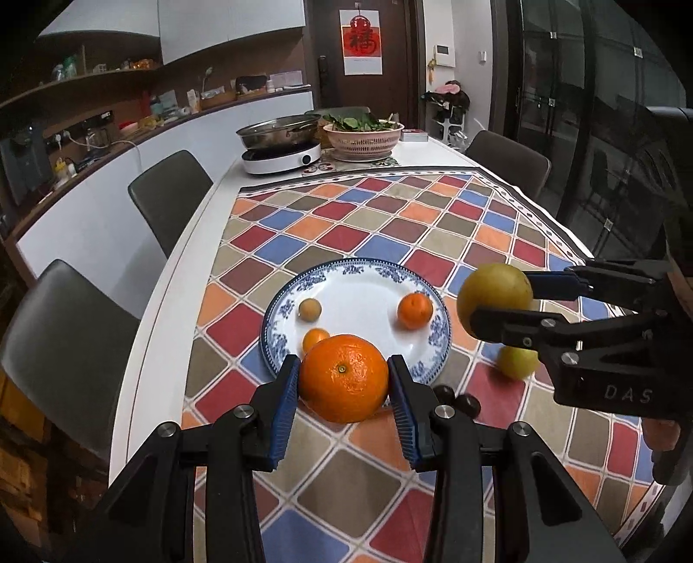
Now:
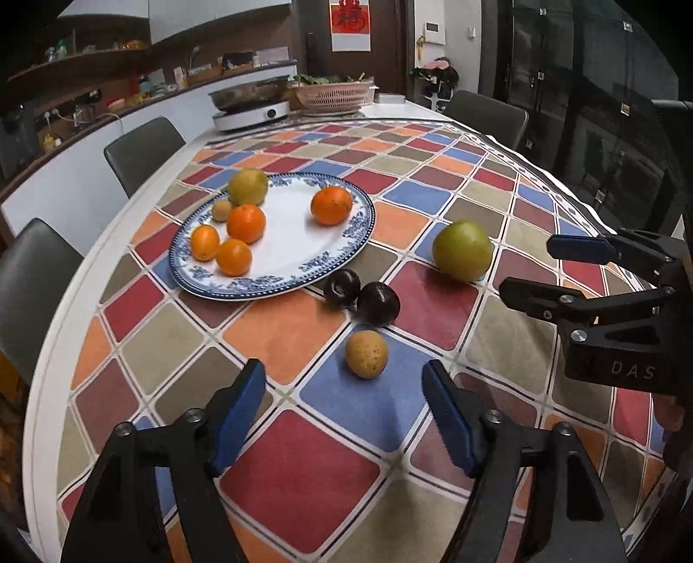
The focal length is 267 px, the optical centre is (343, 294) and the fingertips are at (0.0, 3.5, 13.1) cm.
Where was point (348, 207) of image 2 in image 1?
[431, 314]
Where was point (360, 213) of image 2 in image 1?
[437, 317]
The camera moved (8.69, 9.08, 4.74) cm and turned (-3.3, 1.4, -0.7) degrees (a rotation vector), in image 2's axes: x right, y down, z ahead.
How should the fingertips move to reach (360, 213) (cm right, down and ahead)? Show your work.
Same point in image 1: (437, 317)
Lens distortion: small
Corrected for the turn = (437, 317) rotated by (3.3, -1.4, 0.7) degrees = (429, 303)
Shift in y = 303 - 213 = 90 px
Pixels from centre = 303 - 294 = 9 px
Depth = (focal length * move down - pixels from centre * move ahead) / shift = (267 * 9.08 - 9 * 4.74) / 90 = (2424.36 - 42.66) / 90 = 2381.7 / 90 = 26.5 cm
Right of the camera: about 1.7 cm
Down from the camera: about -8.3 cm
Offset = (right, down, depth) - fingertips = (1.7, -8.3, 26.5) - (0.0, 3.5, 13.1) = (1.7, -11.8, 13.4) cm
Between the fingers? no
